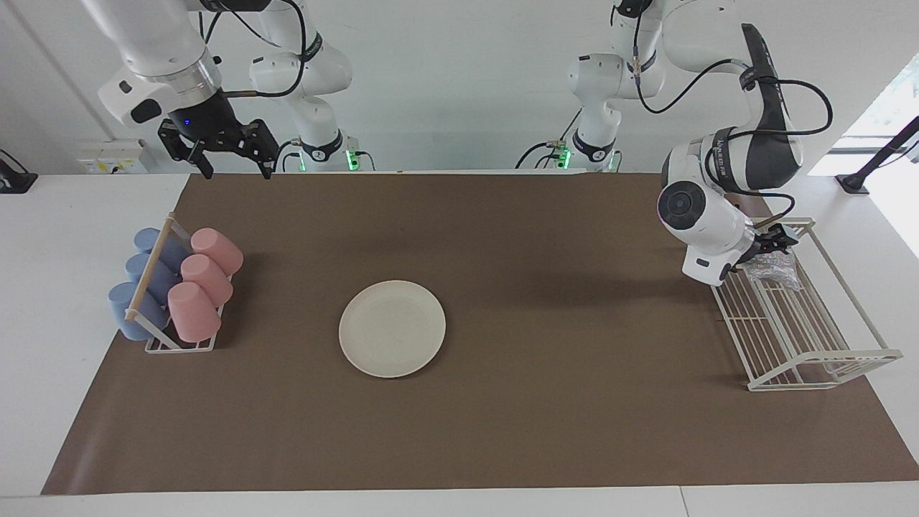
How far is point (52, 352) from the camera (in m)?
0.92
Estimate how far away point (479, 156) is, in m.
2.02
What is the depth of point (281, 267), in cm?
105.0
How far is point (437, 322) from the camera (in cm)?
96.2
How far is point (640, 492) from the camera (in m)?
0.78
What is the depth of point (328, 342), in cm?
94.3
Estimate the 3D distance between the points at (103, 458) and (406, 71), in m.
1.44
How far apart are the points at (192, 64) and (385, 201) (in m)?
0.69
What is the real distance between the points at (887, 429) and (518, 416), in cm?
72.6
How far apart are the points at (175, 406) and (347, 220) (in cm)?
54.9
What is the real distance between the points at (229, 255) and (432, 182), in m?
0.55
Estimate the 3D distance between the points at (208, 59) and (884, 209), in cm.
159.3
